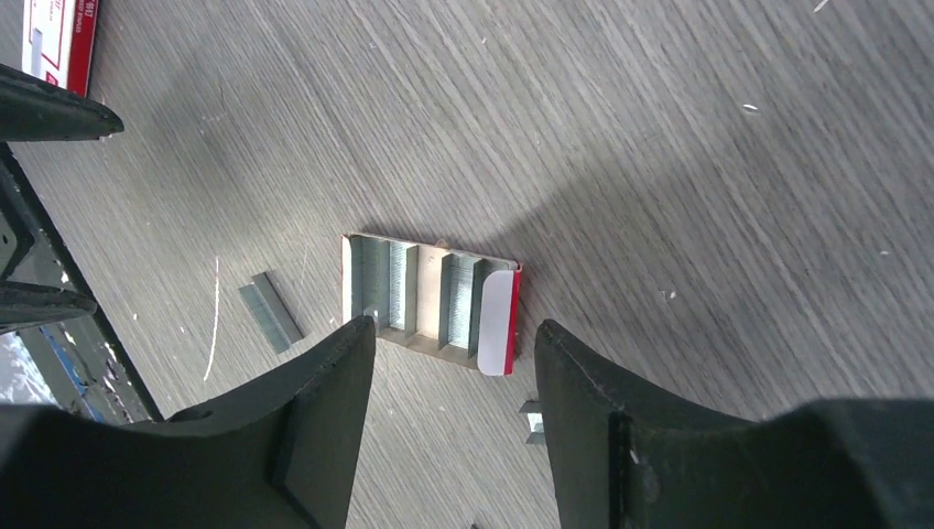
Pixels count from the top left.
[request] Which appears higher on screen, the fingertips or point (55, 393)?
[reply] The fingertips are higher in the shot.
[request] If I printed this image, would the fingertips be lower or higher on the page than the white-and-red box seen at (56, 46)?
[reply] In the image, the fingertips appear lower than the white-and-red box seen at (56, 46).
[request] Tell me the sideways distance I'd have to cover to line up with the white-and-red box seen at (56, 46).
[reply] About 0.190m left, I think.
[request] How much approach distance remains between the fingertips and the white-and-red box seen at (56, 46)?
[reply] 0.146m from the fingertips.
